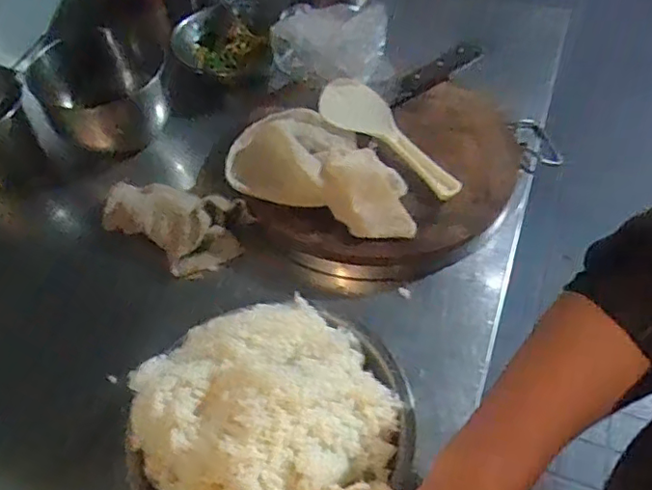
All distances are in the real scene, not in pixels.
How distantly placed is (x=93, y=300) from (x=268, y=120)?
1.154 ft

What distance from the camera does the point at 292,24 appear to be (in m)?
0.821

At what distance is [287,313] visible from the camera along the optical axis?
0.492m

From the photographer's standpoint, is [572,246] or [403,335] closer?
[403,335]

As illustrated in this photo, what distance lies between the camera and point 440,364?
1.882 ft

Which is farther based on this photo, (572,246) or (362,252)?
(572,246)

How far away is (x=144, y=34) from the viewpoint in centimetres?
106.3

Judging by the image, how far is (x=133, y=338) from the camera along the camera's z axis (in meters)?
0.796

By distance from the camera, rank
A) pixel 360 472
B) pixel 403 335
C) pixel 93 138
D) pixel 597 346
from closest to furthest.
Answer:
1. pixel 597 346
2. pixel 360 472
3. pixel 403 335
4. pixel 93 138

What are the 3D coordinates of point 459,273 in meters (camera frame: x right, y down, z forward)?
(0.152, 0.032, 0.638)

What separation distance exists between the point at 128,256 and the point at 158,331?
11.5 cm

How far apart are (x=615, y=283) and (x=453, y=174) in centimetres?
32.6

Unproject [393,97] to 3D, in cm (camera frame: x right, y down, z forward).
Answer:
(9.5, -20.6, 78.8)

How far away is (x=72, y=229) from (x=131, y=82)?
22.1 cm

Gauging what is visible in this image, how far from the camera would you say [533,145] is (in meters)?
0.763

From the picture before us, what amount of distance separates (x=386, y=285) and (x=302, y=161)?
16.7 cm

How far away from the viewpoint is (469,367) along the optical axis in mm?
576

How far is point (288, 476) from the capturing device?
0.383 m

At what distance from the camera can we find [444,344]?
59.9 centimetres

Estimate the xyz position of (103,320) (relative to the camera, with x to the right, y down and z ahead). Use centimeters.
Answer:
(-31.2, 10.6, 78.8)

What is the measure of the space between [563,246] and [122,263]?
2.165ft

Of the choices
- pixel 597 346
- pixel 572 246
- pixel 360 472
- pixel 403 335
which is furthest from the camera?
pixel 572 246

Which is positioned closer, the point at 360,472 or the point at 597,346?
the point at 597,346
